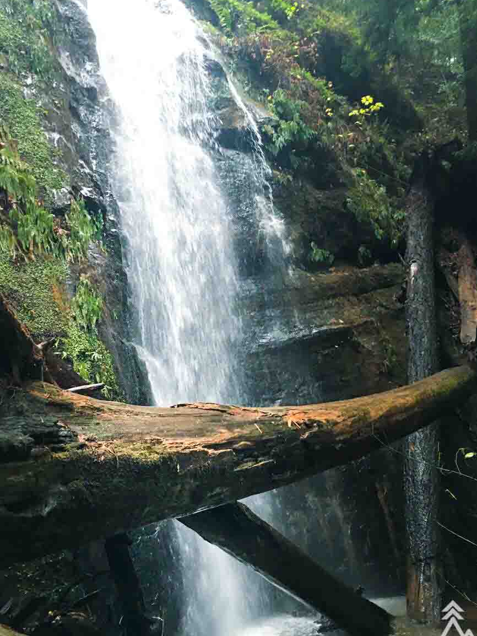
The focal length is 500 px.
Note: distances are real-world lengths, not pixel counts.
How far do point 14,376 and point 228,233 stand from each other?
752 centimetres

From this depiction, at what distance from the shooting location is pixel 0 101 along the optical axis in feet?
23.3

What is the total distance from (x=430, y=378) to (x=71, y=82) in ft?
27.3

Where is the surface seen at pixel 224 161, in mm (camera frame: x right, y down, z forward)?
(-302, -3337, 10754)

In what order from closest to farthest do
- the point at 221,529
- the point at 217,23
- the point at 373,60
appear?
the point at 221,529 < the point at 373,60 < the point at 217,23

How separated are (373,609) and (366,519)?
284 cm

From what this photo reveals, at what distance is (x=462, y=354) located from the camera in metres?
7.09

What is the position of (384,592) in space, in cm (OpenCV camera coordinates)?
(210, 396, 732)

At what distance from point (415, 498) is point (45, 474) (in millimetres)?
4908

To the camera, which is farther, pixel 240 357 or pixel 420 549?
pixel 240 357

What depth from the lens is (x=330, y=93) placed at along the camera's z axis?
1289 centimetres

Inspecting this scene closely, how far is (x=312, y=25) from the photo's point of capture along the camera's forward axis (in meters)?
14.0

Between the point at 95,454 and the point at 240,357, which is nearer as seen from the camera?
the point at 95,454

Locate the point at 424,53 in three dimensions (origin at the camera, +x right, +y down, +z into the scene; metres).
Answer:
(4.50, -6.39, 12.32)

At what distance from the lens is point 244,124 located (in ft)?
36.8

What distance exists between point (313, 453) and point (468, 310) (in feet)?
13.1

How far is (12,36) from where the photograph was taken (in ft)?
26.5

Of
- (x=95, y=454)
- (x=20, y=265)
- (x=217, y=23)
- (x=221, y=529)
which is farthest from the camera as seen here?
(x=217, y=23)

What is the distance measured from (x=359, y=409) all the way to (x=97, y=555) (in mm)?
2634

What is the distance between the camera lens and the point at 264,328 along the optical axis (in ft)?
28.8

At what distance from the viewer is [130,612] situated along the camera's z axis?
12.9 feet

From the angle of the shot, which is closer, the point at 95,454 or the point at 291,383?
the point at 95,454

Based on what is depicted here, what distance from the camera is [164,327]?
26.9 feet
